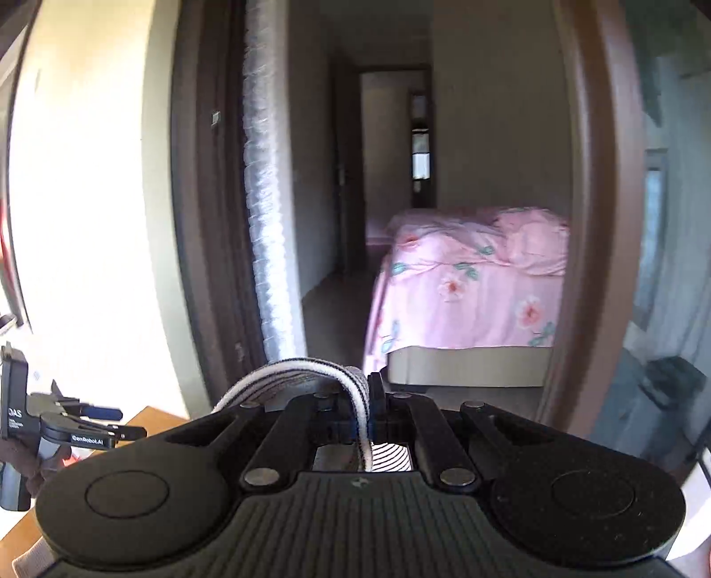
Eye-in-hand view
[request] How far away does the table at (142, 418) sit from the point where this was shot (cm)? Leave out the unit.
[reply] 43.2
[request] I want to know how far the point at (533, 356) is from the camera. Use cm. Leave out the unit.
[reply] 115.3
[request] Which one's nearer, the point at (462, 307) or the point at (439, 82)?
[reply] point at (462, 307)
[request] Tell me which of the point at (270, 249) and the point at (145, 224) sits nearer to the lens.
[reply] point at (145, 224)
